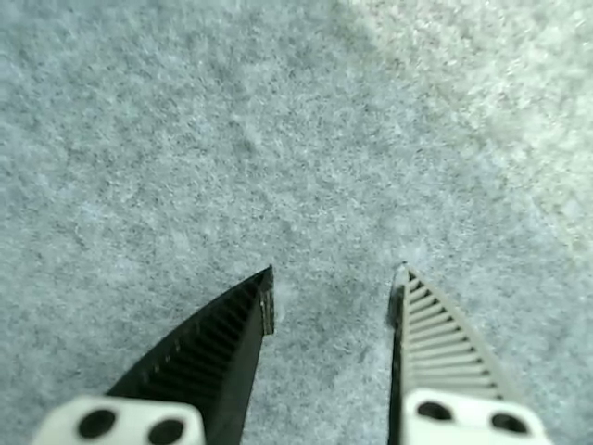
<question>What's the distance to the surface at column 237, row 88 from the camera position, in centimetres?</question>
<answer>12.6 cm</answer>
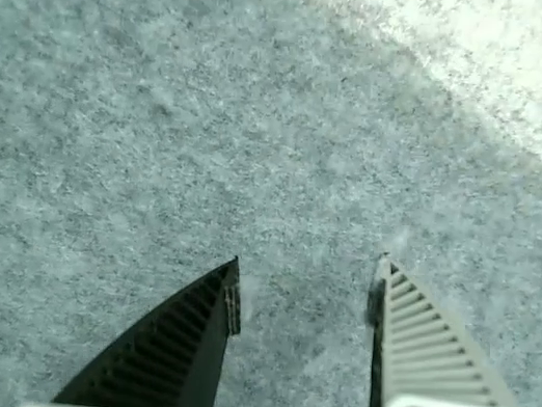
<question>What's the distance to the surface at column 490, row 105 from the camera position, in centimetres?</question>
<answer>14.2 cm</answer>
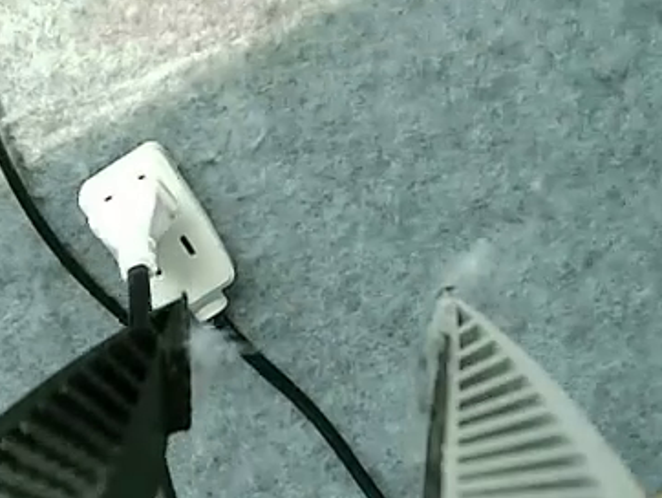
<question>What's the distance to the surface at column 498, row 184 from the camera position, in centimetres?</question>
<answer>27.9 cm</answer>
